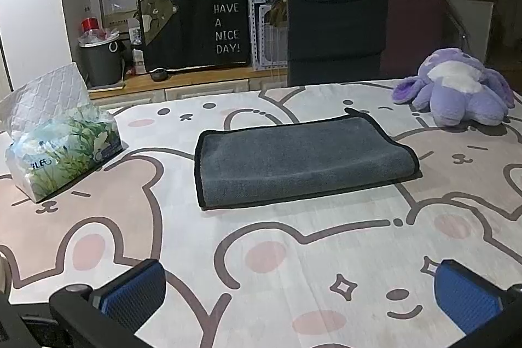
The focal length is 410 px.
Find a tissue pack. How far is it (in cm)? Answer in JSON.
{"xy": [62, 137], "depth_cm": 51.6}
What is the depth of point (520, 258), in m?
0.423
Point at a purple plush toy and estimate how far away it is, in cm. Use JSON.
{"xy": [454, 86], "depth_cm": 68.6}
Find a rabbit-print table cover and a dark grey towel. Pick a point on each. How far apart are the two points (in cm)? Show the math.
Rabbit-print table cover: pixel (314, 285), depth ≈ 40.4 cm
Dark grey towel: pixel (287, 162), depth ≈ 57.3 cm
Offset across the image ≈ 13.2 cm
Depth offset = 57.3 - 40.4 = 16.9 cm
Distance = √(offset across the image² + depth offset²) = √(13.2² + 16.9²) = 21.4 cm
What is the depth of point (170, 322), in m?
0.361
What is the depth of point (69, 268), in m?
0.409
